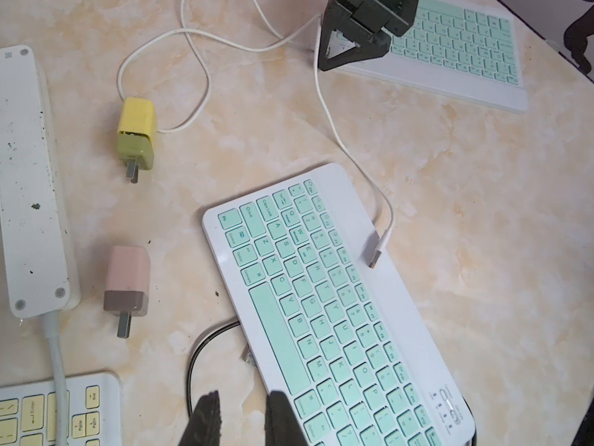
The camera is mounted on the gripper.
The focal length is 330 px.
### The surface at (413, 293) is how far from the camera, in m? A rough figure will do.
0.33 meters from the camera.

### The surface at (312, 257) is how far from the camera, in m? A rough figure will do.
0.30 meters from the camera.

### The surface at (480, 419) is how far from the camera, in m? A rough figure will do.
0.32 meters from the camera.

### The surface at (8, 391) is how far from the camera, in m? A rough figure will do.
0.21 meters from the camera.

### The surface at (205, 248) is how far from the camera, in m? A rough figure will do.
0.29 meters from the camera.

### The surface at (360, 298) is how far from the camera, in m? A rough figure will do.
0.31 meters from the camera.

